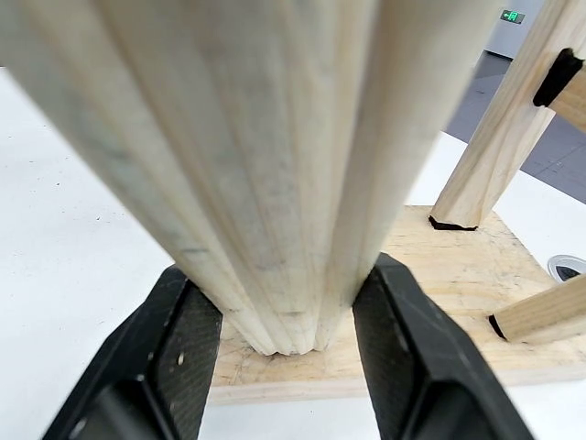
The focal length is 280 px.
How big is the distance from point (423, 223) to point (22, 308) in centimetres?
26.5

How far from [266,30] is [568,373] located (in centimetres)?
20.2

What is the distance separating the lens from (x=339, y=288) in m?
0.071

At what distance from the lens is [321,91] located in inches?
1.35

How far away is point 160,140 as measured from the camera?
3.8cm

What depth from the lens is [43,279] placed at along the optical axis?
0.171 metres

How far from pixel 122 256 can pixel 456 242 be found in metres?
0.232

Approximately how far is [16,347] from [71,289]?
38mm

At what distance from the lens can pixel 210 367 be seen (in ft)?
0.247

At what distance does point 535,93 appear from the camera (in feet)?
0.495

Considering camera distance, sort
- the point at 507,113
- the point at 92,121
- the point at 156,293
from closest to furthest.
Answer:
1. the point at 92,121
2. the point at 156,293
3. the point at 507,113

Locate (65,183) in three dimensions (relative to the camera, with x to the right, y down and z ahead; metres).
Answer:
(-0.186, -0.045, 0.232)

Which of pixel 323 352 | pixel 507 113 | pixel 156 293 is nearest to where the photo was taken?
pixel 156 293

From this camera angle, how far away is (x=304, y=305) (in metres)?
0.075

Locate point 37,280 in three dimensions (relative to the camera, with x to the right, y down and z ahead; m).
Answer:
(-0.154, 0.026, 0.170)

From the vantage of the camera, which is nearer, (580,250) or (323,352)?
(323,352)

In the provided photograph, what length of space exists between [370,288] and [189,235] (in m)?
0.045

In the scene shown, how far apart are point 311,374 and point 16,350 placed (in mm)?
153

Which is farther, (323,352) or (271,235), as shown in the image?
(323,352)

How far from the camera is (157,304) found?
0.062 metres

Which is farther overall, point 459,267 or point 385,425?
point 459,267

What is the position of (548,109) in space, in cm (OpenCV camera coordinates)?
(15.2, -7.5, 16.2)

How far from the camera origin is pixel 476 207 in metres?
0.198
